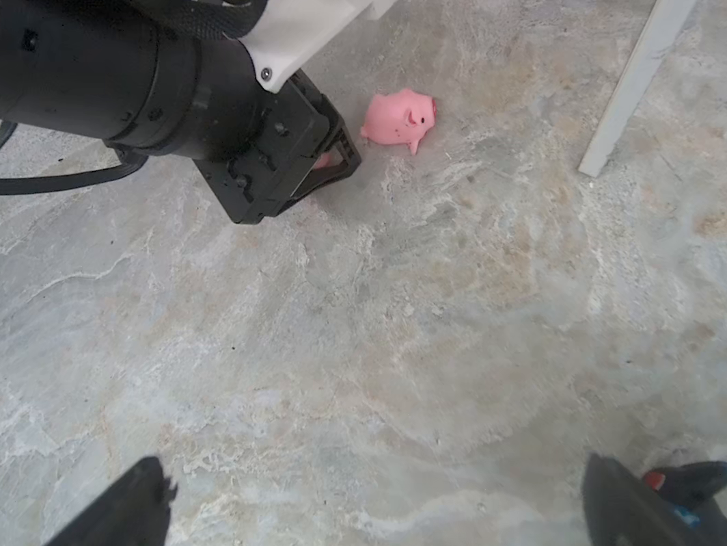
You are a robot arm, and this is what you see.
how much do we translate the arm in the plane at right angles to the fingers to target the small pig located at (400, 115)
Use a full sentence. The in-plane displacement between the gripper axis and the small pig located at (400, 115) amounts to 0.8 cm right and 1.3 cm up.
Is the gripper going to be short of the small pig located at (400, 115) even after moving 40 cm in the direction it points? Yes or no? No
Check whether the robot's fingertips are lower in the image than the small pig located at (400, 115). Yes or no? Yes.
